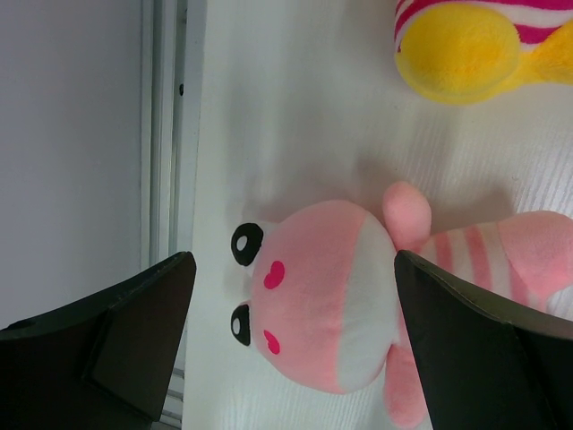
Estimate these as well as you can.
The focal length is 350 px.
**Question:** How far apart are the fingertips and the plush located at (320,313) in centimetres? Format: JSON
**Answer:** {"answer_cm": 4.6}

